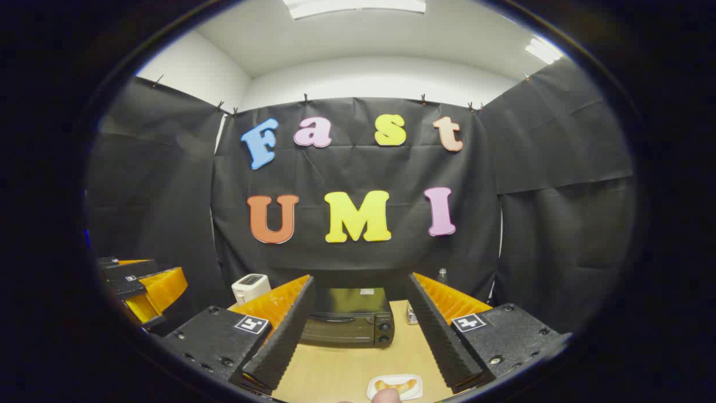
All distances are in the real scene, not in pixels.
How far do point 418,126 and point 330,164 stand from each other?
0.673m

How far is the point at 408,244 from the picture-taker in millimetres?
980

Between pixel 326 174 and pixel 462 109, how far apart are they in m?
1.247

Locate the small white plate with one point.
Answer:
[399, 394]

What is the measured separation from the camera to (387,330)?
1.368ft

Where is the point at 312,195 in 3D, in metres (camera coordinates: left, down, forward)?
(0.256, -0.041, 1.026)

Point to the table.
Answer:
(334,369)

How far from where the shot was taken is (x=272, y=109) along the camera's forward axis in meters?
1.007

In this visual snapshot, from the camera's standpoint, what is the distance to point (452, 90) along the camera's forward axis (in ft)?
3.977

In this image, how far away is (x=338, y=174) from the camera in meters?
1.046

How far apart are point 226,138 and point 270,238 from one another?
2.512ft

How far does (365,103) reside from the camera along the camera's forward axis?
1.118 meters

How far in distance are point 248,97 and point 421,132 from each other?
1383 mm

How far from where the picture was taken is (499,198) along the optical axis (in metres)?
0.990

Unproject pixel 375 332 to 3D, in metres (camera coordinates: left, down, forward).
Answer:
(-0.050, 0.444, 0.421)

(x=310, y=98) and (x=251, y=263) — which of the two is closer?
(x=251, y=263)

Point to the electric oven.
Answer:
[349, 317]

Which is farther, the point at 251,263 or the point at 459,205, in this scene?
the point at 459,205

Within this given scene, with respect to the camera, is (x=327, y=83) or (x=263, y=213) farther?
(x=327, y=83)

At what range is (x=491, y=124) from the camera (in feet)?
3.262
